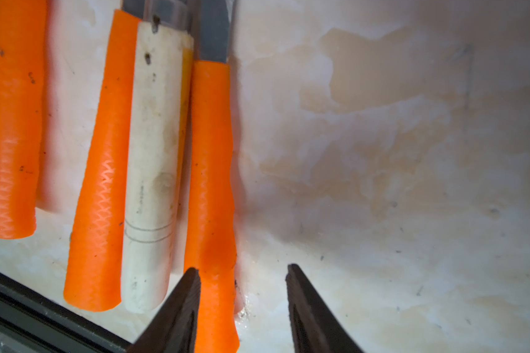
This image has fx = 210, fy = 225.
(1) how far forward along the tool axis is the neighbour orange handle located at (92, 284) relative to the finger tips
Give it in m. Tell me briefly.
Solution: Around 0.009m forward.
(2) Say whether I should move up or down, in my camera's view, to point at the neighbour orange handle located at (92, 284). Tell me briefly.
Solution: The gripper should go down.
(3) State whether the neighbour orange handle located at (92, 284) appears left or right of the gripper. Tell me briefly.
Solution: Should be left.
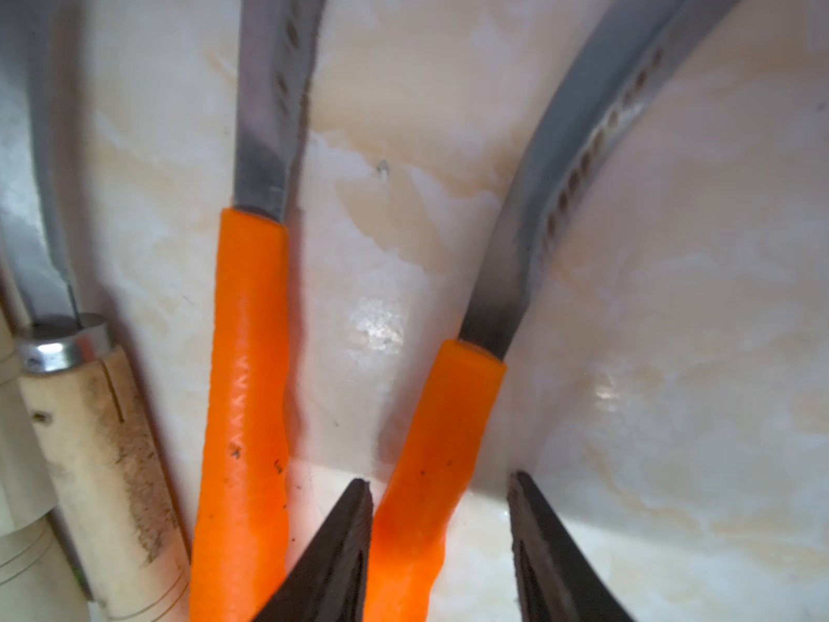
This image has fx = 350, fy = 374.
(4) State whether the orange-handled sickle located at (242, 525) appears left or right of the gripper. Tell me briefly.
Solution: Should be left.
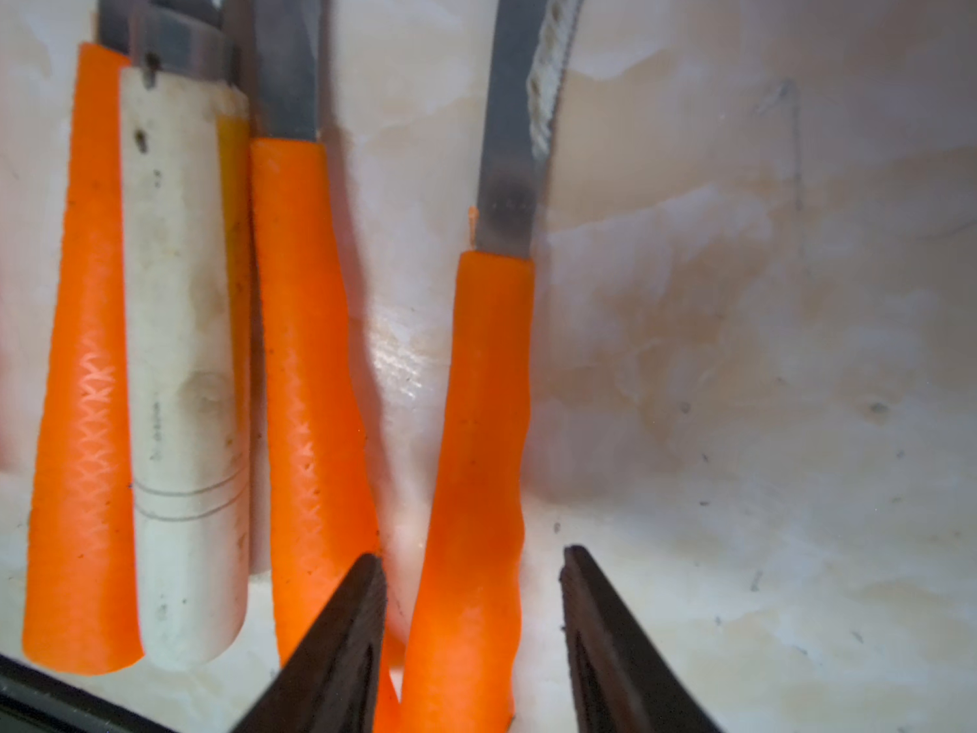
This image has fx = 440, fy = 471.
(5) State whether the end orange-handled sickle located at (81, 633) appears left or right of the gripper. Tell me briefly.
Solution: Should be left.
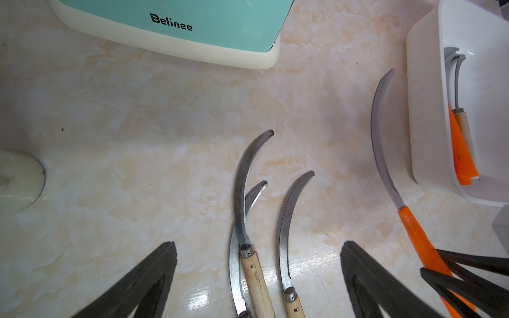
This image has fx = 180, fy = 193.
(6) State whether the orange handle located at (433, 263) appears left or right of the gripper. Tell me briefly.
Solution: Should be right.
